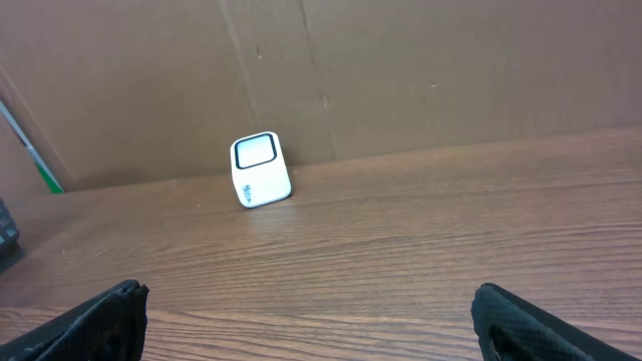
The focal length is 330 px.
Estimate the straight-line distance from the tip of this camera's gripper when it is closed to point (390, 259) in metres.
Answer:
0.291

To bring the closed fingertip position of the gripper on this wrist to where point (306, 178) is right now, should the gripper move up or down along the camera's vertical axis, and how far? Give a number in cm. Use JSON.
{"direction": "up", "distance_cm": 3.5}

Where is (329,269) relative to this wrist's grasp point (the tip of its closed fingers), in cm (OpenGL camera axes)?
(1.3, -6.9, -28.2)

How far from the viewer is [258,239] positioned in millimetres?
466

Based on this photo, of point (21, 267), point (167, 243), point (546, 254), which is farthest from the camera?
point (21, 267)

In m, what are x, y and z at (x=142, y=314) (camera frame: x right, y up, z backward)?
(-0.051, -0.040, -0.095)

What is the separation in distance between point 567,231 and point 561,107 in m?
0.279

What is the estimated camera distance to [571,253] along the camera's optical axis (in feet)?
1.037

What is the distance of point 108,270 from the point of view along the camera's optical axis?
1.585ft

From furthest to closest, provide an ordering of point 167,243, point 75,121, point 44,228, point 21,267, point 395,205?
1. point 75,121
2. point 44,228
3. point 21,267
4. point 167,243
5. point 395,205

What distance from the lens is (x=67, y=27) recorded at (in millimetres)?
669

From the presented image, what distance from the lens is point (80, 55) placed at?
2.277 feet

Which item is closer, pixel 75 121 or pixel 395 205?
pixel 395 205

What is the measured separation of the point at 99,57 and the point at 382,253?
0.709m

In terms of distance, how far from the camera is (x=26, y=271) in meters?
0.537

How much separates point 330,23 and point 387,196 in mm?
303

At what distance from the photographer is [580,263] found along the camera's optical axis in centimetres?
30.3

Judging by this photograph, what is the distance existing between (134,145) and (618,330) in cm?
88.0

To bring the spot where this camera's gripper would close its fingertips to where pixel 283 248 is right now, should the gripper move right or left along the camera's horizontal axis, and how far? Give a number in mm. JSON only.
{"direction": "left", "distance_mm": 46}

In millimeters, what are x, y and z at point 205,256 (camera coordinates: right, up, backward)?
(-159, -109, -458)

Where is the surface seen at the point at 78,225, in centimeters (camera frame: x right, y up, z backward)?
(-49.3, -9.5, -66.3)

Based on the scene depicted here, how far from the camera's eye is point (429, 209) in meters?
0.437

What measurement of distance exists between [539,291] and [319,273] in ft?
0.703

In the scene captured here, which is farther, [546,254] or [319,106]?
[319,106]

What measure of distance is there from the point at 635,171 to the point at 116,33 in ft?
2.902

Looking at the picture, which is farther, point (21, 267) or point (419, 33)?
point (21, 267)

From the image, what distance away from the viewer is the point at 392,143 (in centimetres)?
61.9
